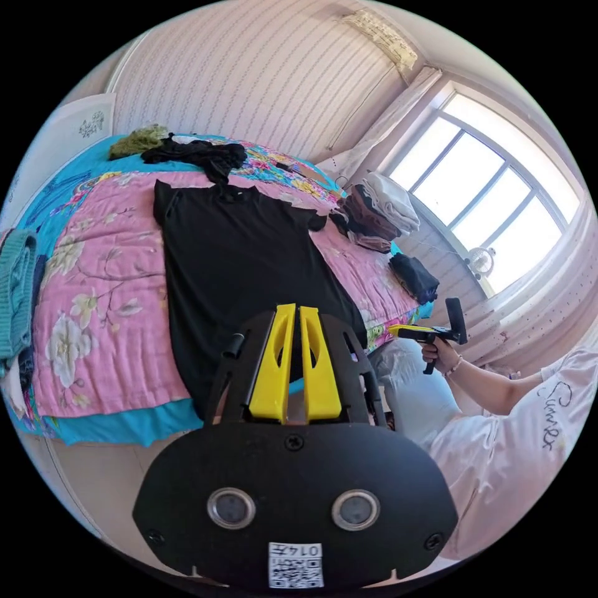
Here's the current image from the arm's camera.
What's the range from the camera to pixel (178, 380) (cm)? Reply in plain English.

The distance between the lens and pixel (178, 380) is 24.8 centimetres.

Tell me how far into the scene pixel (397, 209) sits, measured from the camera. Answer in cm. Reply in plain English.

In camera coordinates, pixel (397, 209) has a depth of 72.1 centimetres.

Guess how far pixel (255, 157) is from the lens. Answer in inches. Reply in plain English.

The z-distance from the camera to pixel (255, 157) is 42.5 inches.

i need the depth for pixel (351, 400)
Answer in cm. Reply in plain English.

The z-distance from the camera to pixel (351, 400) is 6.3 centimetres.

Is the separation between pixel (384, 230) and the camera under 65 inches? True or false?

True.

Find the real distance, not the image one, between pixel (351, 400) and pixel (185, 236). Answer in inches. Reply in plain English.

The Euclidean distance from pixel (351, 400) to pixel (185, 236) measures 20.5 inches.

